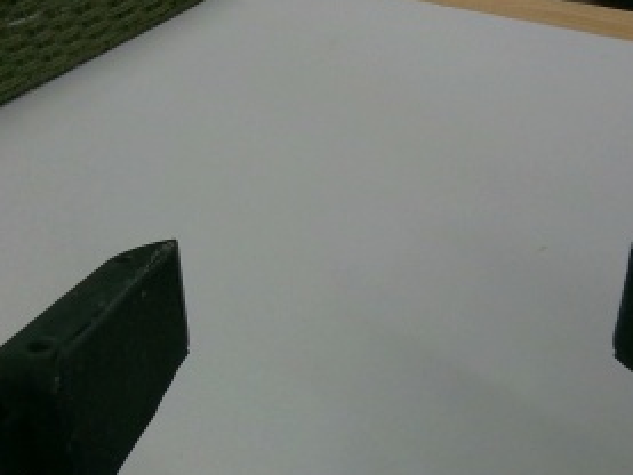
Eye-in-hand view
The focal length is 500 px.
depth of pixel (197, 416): 20.6 cm.
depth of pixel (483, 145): 29.3 cm.
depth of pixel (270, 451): 19.1 cm.
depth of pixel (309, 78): 37.8 cm.
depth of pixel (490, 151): 28.8 cm.
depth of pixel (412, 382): 19.9 cm.
